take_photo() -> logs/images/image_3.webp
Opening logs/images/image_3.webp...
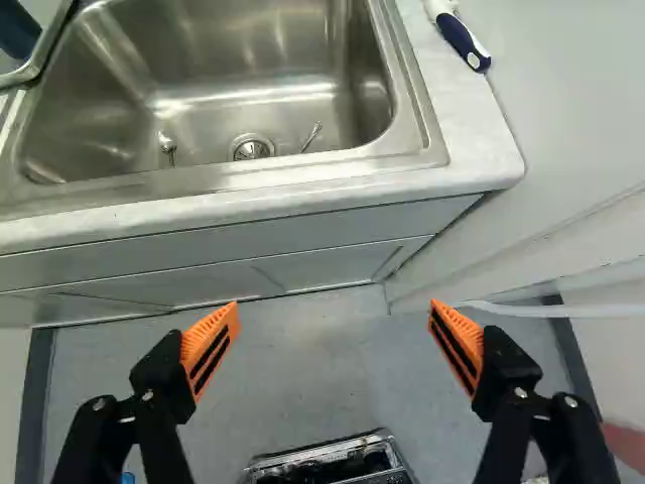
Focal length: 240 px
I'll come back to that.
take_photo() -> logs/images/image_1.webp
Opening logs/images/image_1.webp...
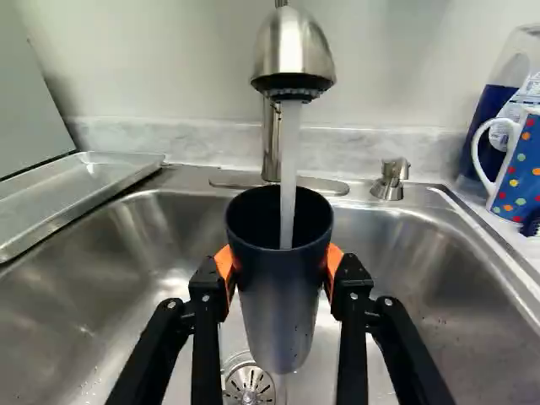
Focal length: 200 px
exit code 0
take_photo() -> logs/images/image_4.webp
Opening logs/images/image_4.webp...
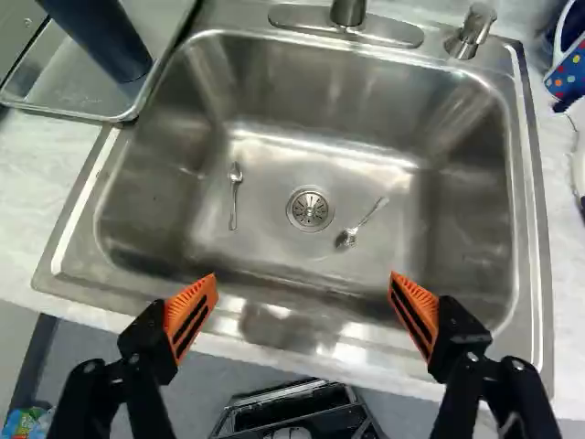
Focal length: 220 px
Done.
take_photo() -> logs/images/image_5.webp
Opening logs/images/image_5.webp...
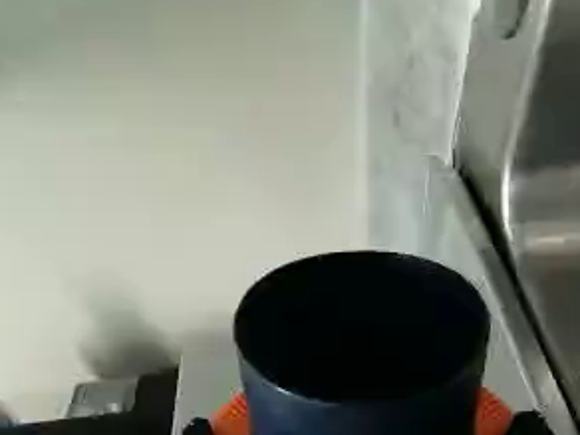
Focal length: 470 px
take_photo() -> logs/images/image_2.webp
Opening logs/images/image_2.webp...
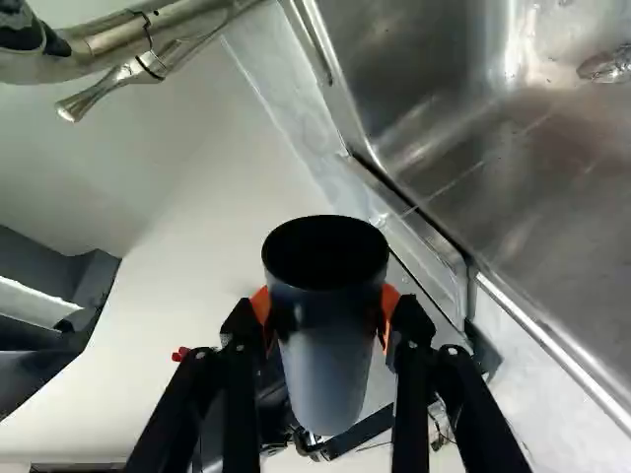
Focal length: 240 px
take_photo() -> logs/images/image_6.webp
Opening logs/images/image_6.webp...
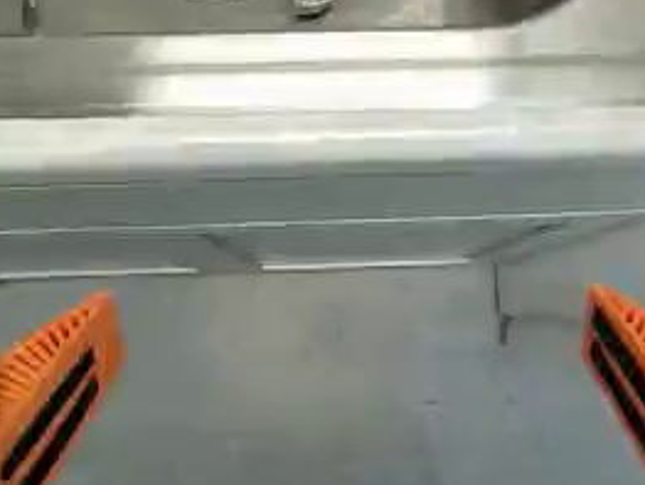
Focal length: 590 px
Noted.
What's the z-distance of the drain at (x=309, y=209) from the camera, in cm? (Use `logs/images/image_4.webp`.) 51.3
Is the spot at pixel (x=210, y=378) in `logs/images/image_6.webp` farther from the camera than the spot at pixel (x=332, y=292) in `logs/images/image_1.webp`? Yes.
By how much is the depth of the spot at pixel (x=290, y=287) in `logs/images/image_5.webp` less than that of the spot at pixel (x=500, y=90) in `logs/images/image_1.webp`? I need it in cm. 12.1
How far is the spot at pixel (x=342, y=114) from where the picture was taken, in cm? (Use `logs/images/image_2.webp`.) 36.2
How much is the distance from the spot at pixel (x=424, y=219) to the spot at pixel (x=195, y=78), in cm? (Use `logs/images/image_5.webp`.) 26.9
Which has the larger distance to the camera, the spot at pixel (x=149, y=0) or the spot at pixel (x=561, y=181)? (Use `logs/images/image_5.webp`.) spot at pixel (x=149, y=0)
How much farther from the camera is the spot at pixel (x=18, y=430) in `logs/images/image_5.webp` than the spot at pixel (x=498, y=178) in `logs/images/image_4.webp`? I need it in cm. 25.4
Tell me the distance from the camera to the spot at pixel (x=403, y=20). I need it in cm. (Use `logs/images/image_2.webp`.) 25.6
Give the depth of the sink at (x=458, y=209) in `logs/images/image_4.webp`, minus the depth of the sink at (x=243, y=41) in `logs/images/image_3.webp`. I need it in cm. -12.5
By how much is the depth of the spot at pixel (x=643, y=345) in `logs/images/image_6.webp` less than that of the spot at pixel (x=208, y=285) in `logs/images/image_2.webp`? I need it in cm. 48.4
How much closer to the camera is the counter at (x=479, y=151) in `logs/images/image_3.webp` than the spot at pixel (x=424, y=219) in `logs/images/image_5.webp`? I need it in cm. 22.4
